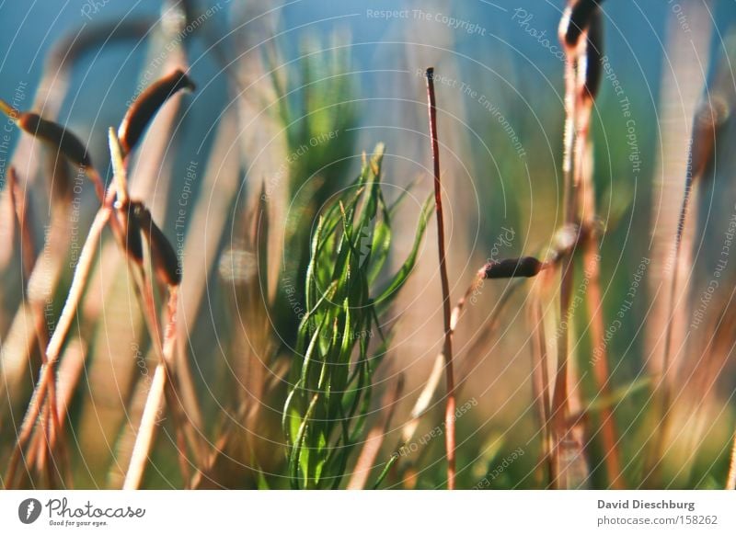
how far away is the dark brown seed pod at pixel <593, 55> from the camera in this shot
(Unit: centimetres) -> About 4.2 cm.
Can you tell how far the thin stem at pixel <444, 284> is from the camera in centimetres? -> About 4.2 cm.
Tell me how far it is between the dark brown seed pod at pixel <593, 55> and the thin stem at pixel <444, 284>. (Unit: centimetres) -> About 1.1 cm.
